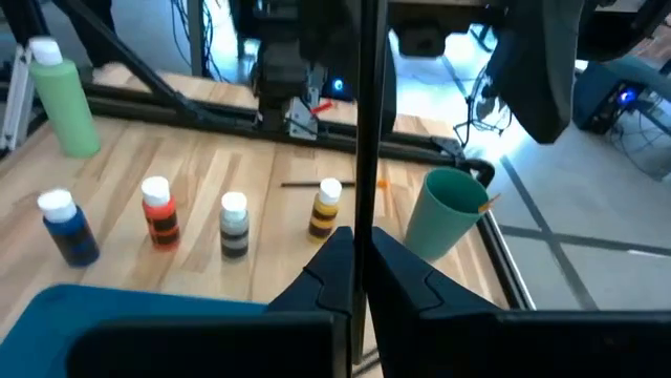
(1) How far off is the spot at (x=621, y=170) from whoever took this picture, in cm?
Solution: 258.6 cm.
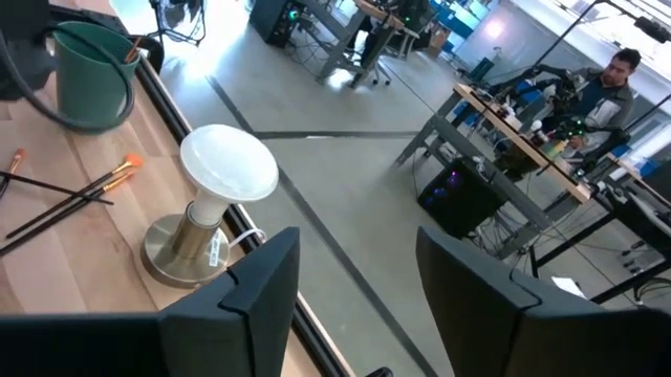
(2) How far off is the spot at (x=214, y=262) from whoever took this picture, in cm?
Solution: 40.4 cm.
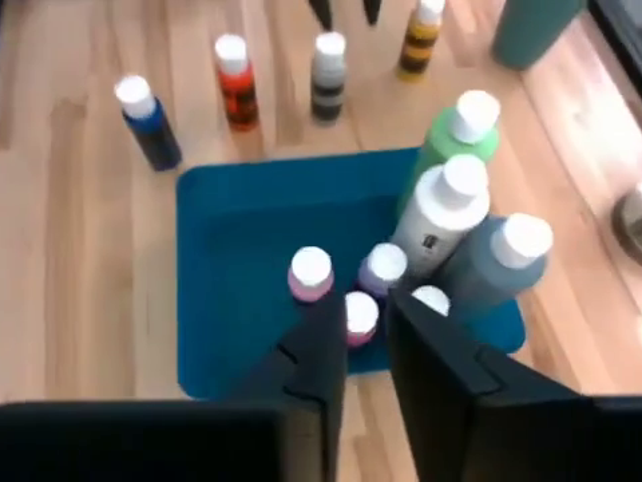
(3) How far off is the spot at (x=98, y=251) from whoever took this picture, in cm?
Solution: 40.4 cm.
